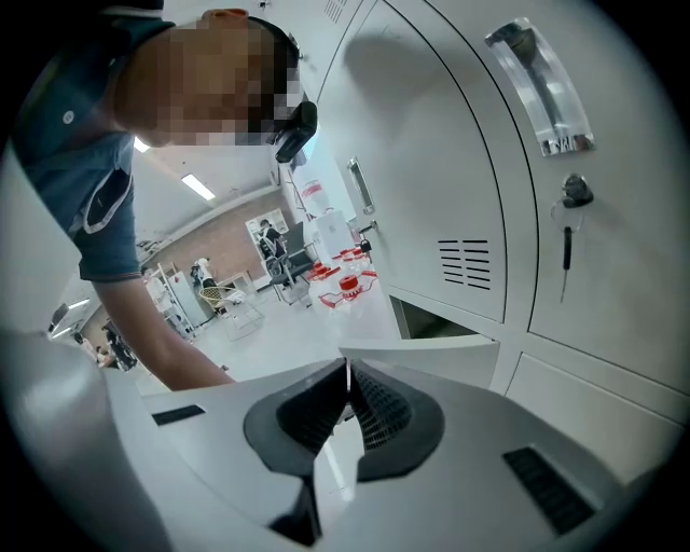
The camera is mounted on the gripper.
[request] Which is the far one, the surface at <446, 196> or the surface at <292, 235>? Answer in a sentence.
[reply] The surface at <292, 235> is farther.
[request] How far is the surface at <446, 196> away from the surface at <290, 264>? Round it. Answer in a sentence.
[reply] It's about 6 feet.
[request] Which is the closer of the two, the surface at <437, 152> or the surface at <264, 291>? Answer in a sentence.
[reply] The closer one is the surface at <437, 152>.
[request] Of the surface at <206, 214> and the surface at <421, 273>, which lies nearer to the camera? Answer in a sentence.
[reply] The surface at <421, 273> is nearer.
[request] Has the surface at <290, 264> got more than 10 feet of space between it and the camera? (yes/no)
[reply] no
[request] Please compute the straight-line distance between the surface at <292, 235> and the surface at <437, 152>. Round it. Tell me briefly.
[reply] Around 7 feet, point to point.
